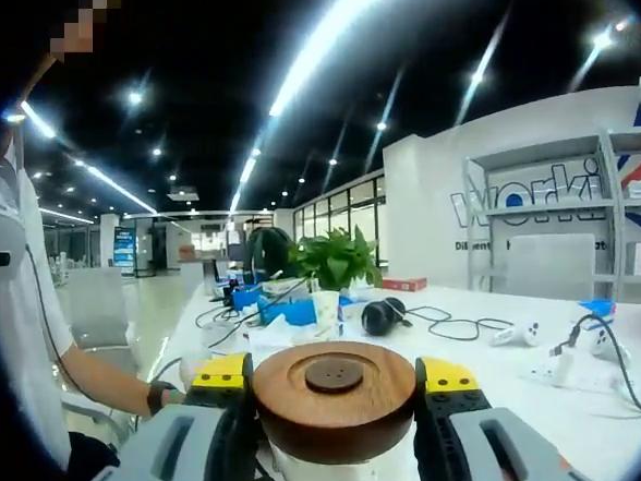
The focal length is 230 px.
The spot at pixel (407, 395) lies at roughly 0.07 meters from the camera.
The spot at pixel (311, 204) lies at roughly 5.89 meters from the camera.
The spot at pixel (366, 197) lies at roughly 4.69 meters from the camera.
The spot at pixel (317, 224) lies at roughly 5.82 meters from the camera.
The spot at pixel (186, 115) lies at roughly 2.35 meters from the camera.
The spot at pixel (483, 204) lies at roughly 2.10 meters from the camera.
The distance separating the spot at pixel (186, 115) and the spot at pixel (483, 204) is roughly 3.79 meters.
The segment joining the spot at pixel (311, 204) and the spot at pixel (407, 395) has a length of 5.91 meters.
